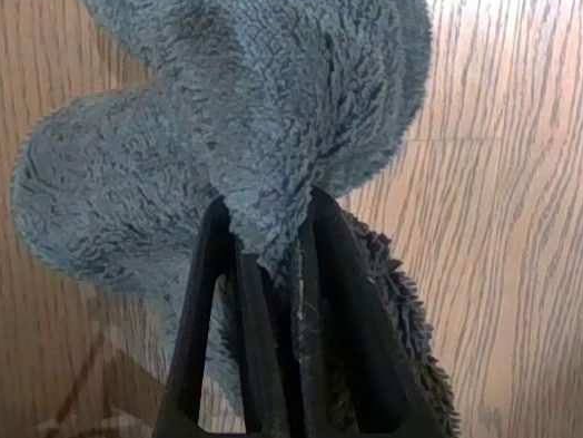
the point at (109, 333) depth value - 515 mm.
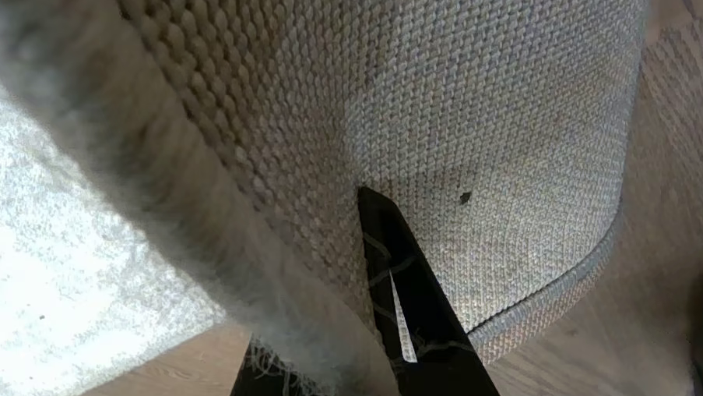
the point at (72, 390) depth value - 554 mm.
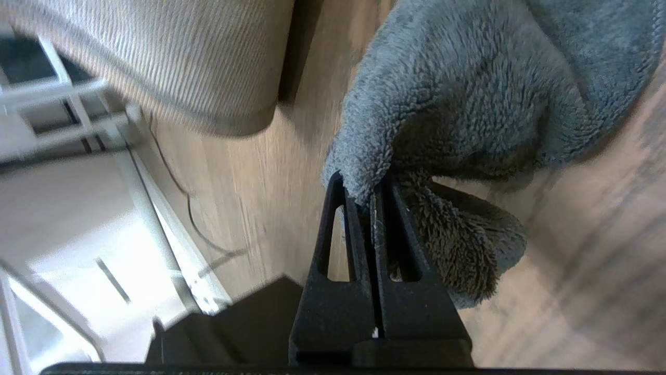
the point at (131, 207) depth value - 1851 mm.
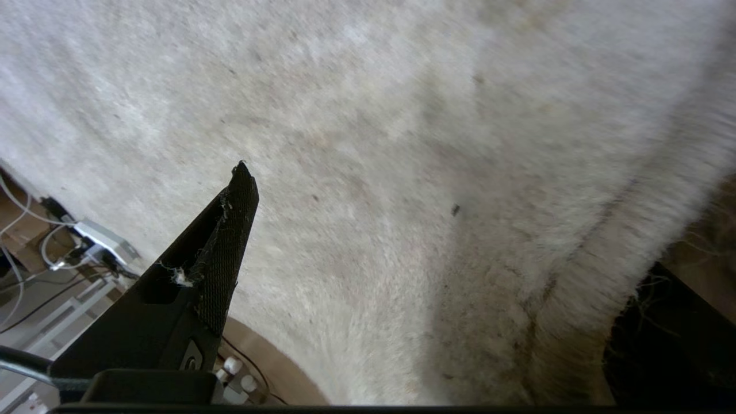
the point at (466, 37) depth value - 154 mm.
